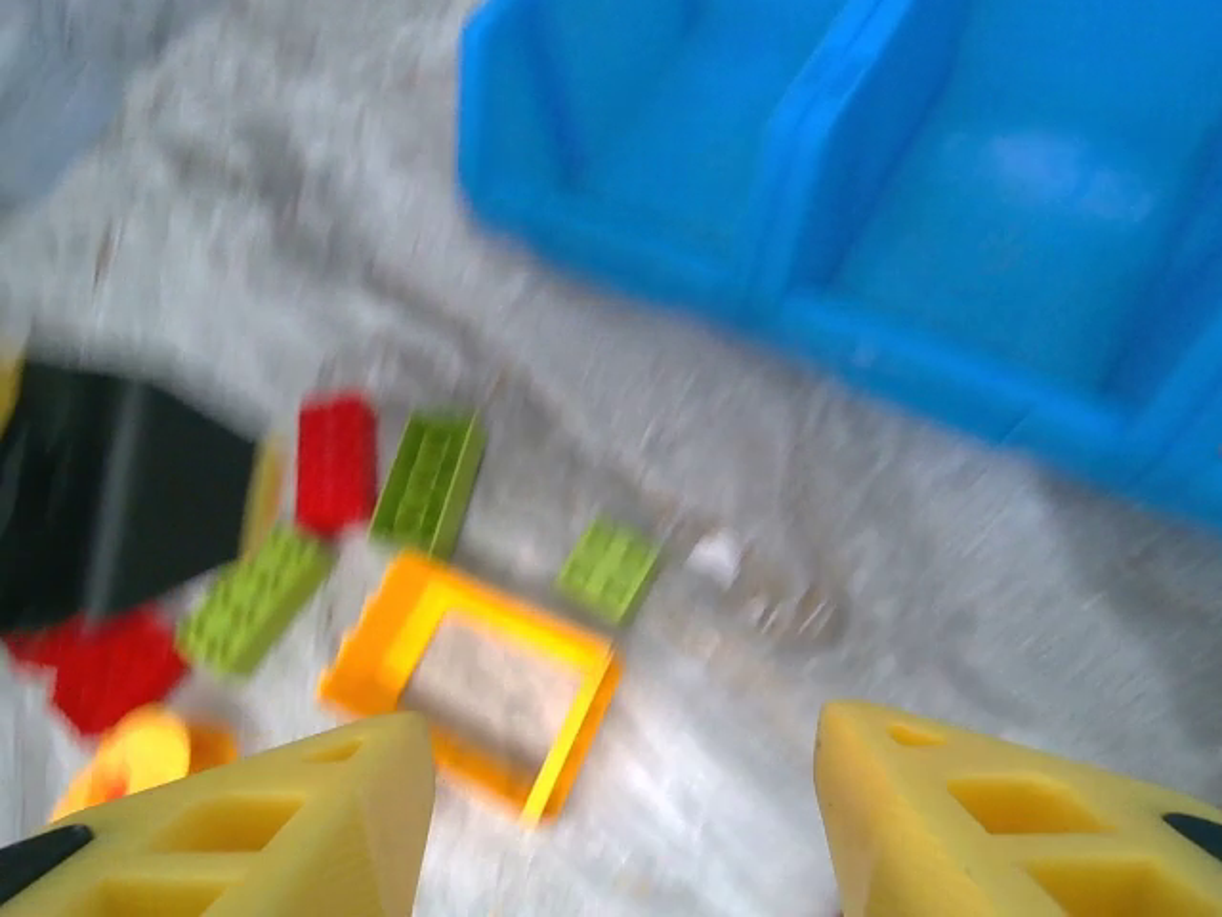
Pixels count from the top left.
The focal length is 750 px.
the small red block located at (x=337, y=428) width estimate: 3.4 cm
the small red block located at (x=337, y=428) len: 6.4 cm
dist the green brick located at (x=252, y=602) to the small red block located at (x=337, y=428): 8.4 cm
